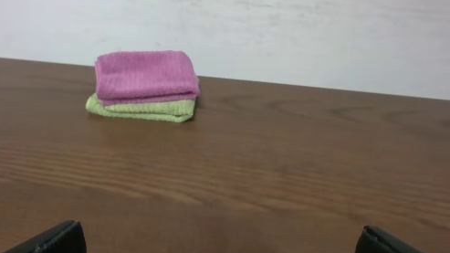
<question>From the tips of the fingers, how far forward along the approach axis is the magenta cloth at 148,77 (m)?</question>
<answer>~0.387 m</answer>
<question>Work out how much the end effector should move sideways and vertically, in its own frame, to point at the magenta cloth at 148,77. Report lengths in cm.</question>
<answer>11.0 cm left / 5.3 cm down</answer>
